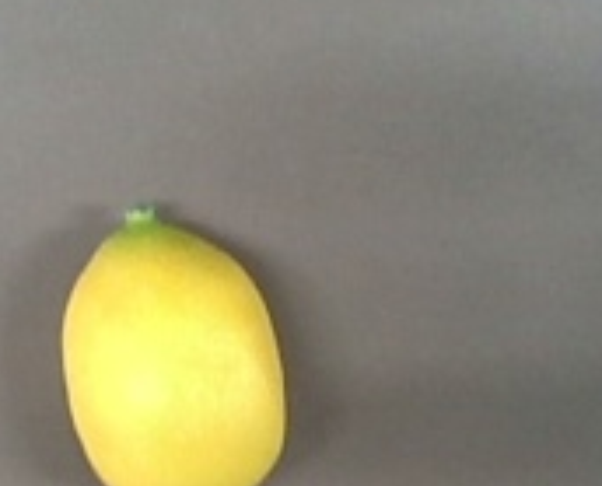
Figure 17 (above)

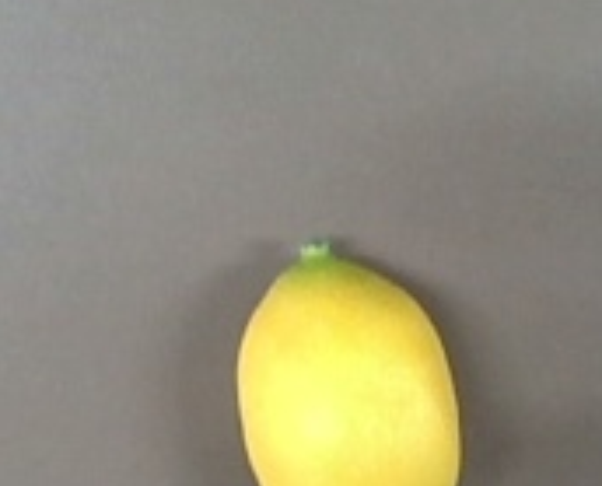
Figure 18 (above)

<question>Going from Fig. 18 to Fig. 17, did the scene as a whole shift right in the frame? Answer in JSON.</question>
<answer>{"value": "no"}</answer>
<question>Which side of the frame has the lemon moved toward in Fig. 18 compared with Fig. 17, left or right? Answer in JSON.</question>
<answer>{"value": "right"}</answer>
